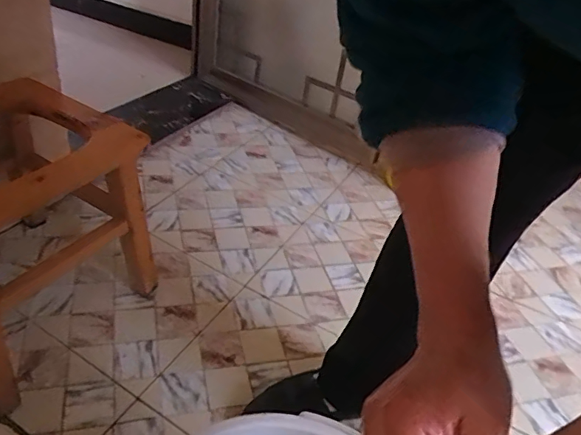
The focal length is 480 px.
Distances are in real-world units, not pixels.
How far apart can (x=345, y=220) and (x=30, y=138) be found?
70.8 centimetres

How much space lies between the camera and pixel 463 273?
31.5cm

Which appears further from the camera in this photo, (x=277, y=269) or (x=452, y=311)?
(x=277, y=269)

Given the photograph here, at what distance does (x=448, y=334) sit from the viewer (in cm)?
30.2

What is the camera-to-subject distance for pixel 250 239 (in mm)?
1057

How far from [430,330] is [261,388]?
20.21 inches

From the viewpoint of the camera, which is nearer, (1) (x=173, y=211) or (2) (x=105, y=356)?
(2) (x=105, y=356)

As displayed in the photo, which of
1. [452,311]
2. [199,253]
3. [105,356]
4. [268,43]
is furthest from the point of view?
[268,43]

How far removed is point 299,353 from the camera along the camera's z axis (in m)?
0.828

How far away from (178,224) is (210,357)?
13.72 inches

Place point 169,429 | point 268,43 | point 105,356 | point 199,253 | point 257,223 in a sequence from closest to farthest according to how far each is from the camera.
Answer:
point 169,429
point 105,356
point 199,253
point 257,223
point 268,43

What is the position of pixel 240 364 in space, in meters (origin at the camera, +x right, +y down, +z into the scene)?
(-0.085, 0.245, 0.798)

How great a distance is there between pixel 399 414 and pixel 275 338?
1.956 feet

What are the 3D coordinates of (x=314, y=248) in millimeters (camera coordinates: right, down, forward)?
(51, 69, 1071)

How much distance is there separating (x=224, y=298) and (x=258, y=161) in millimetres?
506

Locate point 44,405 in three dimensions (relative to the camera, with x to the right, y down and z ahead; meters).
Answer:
(-0.360, 0.276, 0.679)

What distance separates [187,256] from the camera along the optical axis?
979 millimetres

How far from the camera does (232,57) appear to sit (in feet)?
4.750

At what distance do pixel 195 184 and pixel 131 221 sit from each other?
1.363 feet

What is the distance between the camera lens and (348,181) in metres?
1.310

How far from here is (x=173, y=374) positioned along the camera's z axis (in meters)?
0.758

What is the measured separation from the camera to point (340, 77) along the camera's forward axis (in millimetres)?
1300

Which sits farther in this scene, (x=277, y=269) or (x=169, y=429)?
(x=277, y=269)
